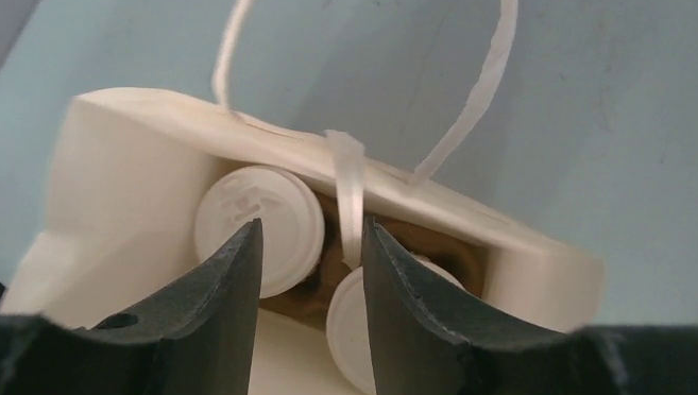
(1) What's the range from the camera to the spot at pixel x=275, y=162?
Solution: 29.0 centimetres.
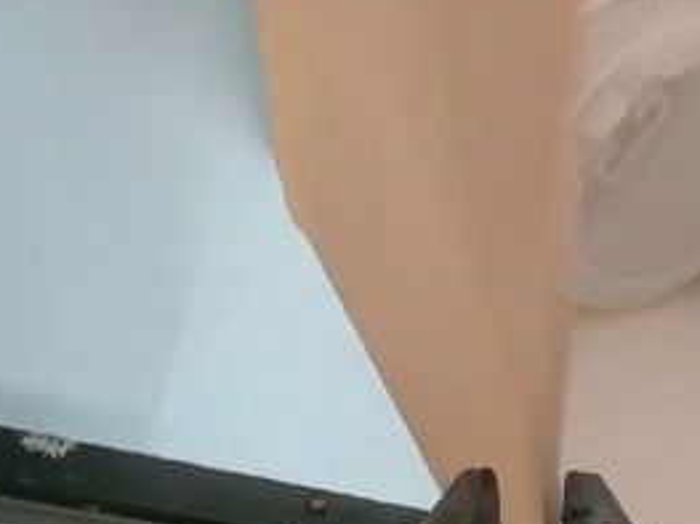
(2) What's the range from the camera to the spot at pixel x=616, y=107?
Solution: 24.8 centimetres.
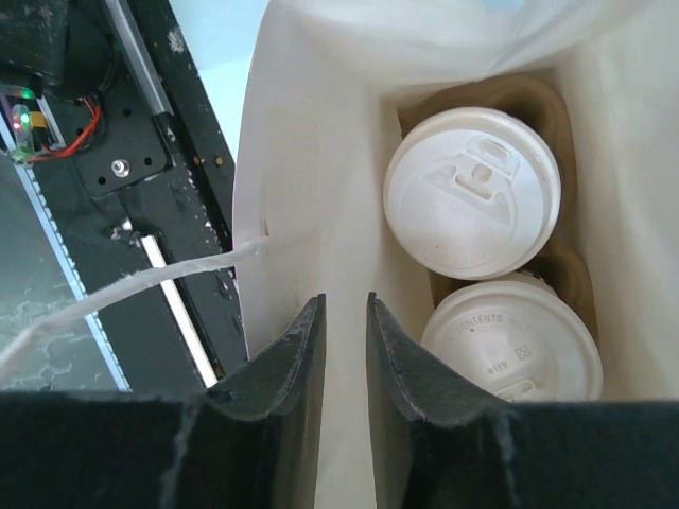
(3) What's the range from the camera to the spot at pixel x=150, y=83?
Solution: 36.1 centimetres.
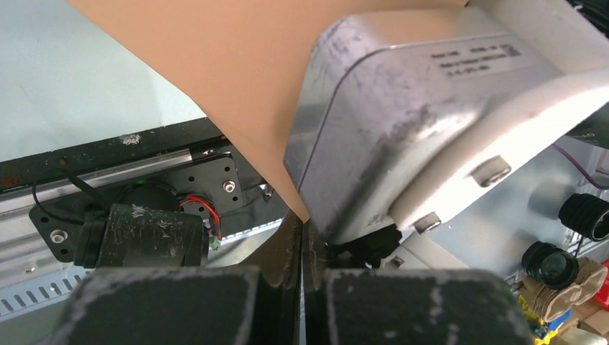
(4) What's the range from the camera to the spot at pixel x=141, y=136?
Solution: 32.6 centimetres.
